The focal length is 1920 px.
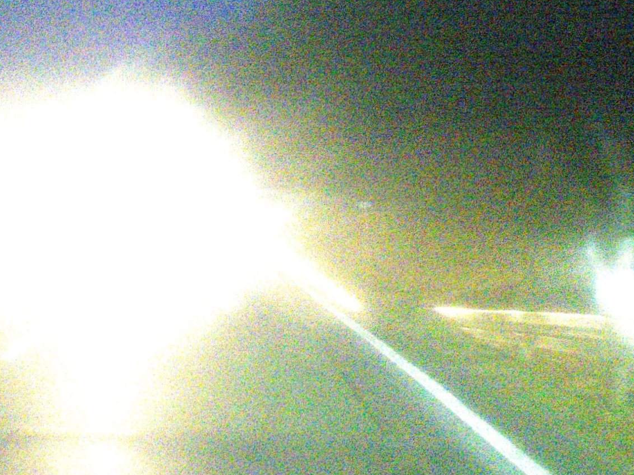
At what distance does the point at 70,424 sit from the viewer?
12.4m

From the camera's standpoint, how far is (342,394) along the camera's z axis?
1433 cm

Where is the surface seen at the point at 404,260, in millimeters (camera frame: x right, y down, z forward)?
(1536, 402, 33857)

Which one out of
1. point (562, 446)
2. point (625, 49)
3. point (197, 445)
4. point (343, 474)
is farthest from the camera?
point (625, 49)

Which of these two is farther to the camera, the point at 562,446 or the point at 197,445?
the point at 562,446

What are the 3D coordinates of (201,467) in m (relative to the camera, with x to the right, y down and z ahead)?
(-0.64, 1.27, 10.62)

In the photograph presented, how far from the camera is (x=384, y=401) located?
45.5 ft

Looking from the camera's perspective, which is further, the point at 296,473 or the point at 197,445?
the point at 197,445

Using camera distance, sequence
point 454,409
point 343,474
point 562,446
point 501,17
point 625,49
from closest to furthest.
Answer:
point 343,474 → point 562,446 → point 454,409 → point 625,49 → point 501,17

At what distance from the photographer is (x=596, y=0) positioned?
34.7 metres

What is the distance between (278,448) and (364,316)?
36.8ft

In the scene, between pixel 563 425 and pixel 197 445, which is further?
pixel 563 425

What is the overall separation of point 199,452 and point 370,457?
38.7 inches

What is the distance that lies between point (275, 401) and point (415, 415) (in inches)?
48.9

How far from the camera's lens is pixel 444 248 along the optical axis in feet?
105

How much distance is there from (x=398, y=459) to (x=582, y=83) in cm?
2384

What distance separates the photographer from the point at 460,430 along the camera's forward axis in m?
12.5

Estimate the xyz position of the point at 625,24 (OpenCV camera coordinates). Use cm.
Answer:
(505, -348, 3178)

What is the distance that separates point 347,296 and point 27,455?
636 inches

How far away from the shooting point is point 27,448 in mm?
10955

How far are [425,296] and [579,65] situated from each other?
13.4 m

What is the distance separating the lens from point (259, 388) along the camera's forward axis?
14704 mm

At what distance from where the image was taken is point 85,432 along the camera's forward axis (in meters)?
12.1
